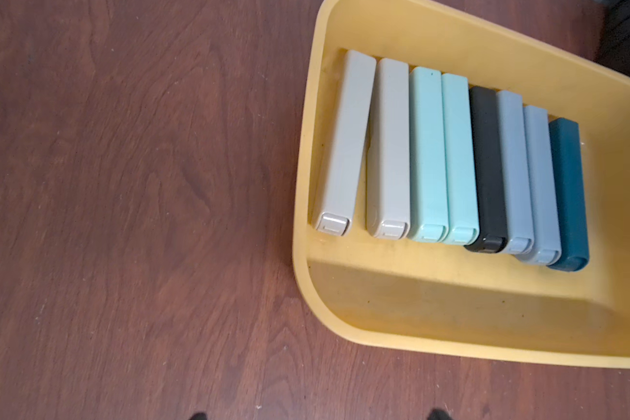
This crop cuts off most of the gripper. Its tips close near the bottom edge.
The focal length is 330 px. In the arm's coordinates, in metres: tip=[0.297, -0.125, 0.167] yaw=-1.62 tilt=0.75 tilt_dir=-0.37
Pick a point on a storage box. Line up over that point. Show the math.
Storage box: pixel (404, 293)
Going straight down, the gripper lands at: (265, 353)
Gap right in the picture ≈ 0.116 m
Gap up in the picture ≈ 0.043 m
Picture right, in the arm's axes = (cos(yaw), sin(yaw)) = (cos(-1.62), sin(-1.62)) = (-0.049, -0.999)
Picture up, in the arm's axes = (-sin(yaw), cos(yaw)) = (0.999, -0.049)
Move = gap right · picture right + gap up · picture up = 0.116 · (-0.049, -0.999) + 0.043 · (0.999, -0.049) = (0.037, -0.118) m
Goal = tip + move = (0.297, -0.125) + (0.037, -0.118) = (0.334, -0.243) m
Length of the move = √(0.037² + (-0.118)²) = 0.124 m
Lined up already (within 0.02 m)? 0.124 ≥ 0.02, so no
